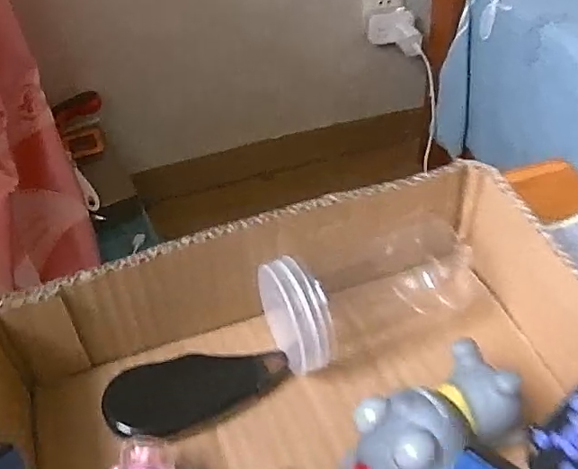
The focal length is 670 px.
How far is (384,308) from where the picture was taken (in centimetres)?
34.1

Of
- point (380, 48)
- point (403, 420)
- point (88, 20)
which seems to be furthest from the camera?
point (380, 48)

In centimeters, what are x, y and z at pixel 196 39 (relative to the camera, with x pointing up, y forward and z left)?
(32.9, 108.9, 15.2)

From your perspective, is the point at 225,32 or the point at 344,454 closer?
the point at 344,454

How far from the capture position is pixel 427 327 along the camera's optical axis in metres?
0.330

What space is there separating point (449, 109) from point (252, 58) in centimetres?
35.2

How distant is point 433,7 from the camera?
3.586 feet

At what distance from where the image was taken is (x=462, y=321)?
33.1 centimetres

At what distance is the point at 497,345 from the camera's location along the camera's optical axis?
0.319 m

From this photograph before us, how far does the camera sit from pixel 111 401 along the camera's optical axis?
287mm

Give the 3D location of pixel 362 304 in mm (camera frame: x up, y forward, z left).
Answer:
(-35, 343, -38)

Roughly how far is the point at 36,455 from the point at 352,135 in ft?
3.684

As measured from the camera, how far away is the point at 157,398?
0.950 ft

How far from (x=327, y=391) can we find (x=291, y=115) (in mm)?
1002

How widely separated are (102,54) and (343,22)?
1.415 ft

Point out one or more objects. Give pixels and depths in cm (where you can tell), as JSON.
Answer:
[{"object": "clear jar", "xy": [363, 291]}, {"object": "open cardboard box", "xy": [5, 372], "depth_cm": 27.0}, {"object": "grey toy animal", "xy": [426, 435], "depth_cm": 23.3}]

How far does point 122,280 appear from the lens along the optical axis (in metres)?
0.291

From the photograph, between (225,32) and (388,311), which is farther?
(225,32)
